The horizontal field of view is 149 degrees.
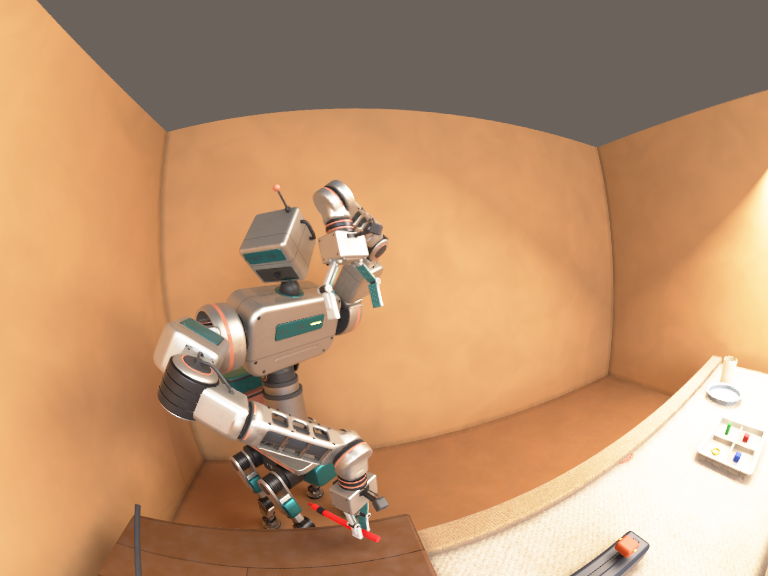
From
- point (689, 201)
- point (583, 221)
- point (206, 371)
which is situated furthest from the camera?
point (583, 221)

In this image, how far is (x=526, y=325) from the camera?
1.986 metres

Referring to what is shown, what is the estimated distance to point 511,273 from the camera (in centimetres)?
193.2

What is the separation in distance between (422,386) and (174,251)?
5.877ft

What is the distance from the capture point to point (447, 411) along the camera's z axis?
1.889m

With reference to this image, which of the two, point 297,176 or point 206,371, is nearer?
point 206,371

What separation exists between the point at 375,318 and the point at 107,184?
1650 mm

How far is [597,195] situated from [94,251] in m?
3.521

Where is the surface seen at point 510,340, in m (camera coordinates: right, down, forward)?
(0.909, 0.377, 1.962)

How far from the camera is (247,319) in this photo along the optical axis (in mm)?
768

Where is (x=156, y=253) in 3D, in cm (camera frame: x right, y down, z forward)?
(-136.4, -20.7, 139.1)

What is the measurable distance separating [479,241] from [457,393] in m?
1.042

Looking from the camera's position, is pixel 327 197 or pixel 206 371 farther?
pixel 327 197

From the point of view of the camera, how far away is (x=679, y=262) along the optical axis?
1.467m

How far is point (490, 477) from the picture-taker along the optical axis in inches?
53.07

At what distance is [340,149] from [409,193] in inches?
19.96

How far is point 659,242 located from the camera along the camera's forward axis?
5.395 feet

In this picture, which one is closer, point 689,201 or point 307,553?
point 307,553

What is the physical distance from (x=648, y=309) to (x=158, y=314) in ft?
11.911

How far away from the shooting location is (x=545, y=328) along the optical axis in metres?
2.030

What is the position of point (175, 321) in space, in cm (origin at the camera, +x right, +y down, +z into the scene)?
(-45.2, 7.3, 52.5)

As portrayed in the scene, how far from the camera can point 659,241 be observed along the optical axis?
1.643 metres

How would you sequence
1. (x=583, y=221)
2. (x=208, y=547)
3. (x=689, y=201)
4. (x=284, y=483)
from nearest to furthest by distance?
(x=208, y=547) < (x=284, y=483) < (x=689, y=201) < (x=583, y=221)
